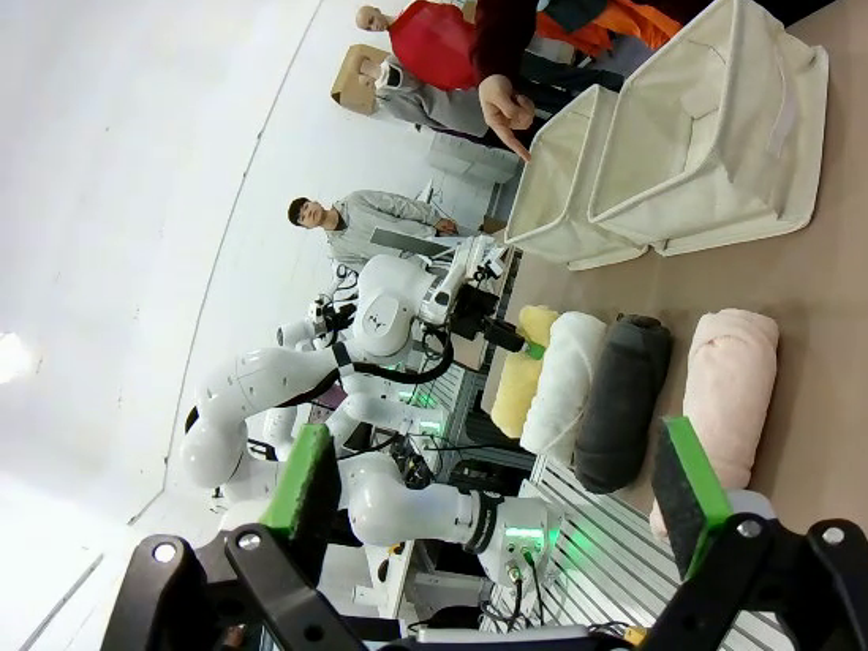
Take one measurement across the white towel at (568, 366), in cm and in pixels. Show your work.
Physical size ≈ 19.8 cm
Edges: (545, 452), (583, 315)
Size in the image = √((583 - 545)² + (452 - 315)²) = 142 px
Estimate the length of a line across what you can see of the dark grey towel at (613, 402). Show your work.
Physical size ≈ 7.5 cm
Edges: (589, 396), (652, 413)
Size in the image = √((652 - 589)² + (413 - 396)²) = 65 px
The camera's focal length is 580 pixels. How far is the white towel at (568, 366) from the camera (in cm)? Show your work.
Depth = focal length × physical size / size in the image = 580 × 19.8 / 142 = 80.9 cm
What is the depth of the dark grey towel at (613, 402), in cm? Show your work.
Depth = focal length × physical size / size in the image = 580 × 7.5 / 65 = 66.9 cm
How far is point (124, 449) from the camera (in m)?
3.87
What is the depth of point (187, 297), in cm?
411.3
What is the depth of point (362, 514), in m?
0.95
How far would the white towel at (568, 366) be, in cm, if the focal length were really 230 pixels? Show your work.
Depth = focal length × physical size / size in the image = 230 × 19.8 / 142 = 32.1 cm
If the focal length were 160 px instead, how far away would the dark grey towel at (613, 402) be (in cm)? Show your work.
Depth = focal length × physical size / size in the image = 160 × 7.5 / 65 = 18.5 cm
